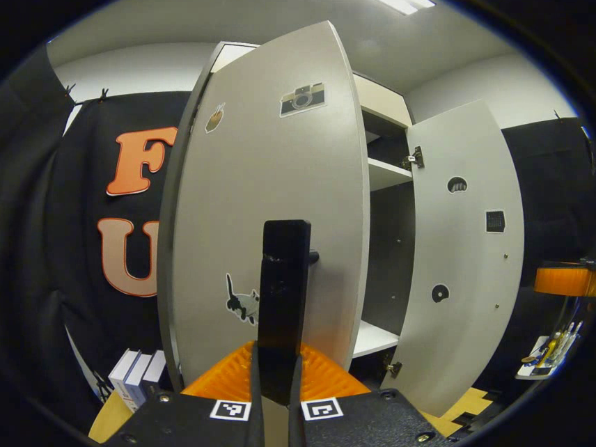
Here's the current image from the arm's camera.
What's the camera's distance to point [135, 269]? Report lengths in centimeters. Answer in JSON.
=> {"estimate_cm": 61}
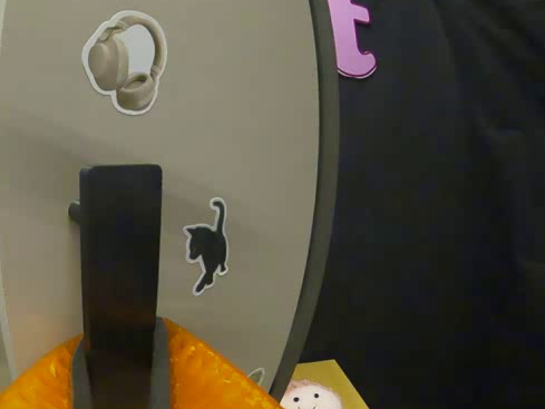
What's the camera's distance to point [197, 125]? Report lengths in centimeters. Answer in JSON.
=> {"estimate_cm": 15}
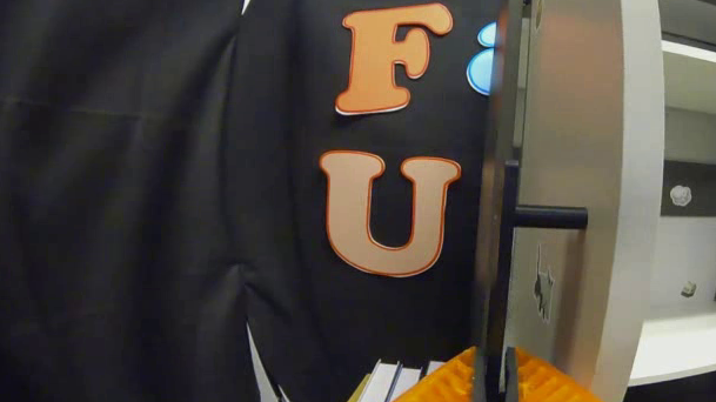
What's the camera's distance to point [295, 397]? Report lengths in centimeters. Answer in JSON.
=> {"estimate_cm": 98}
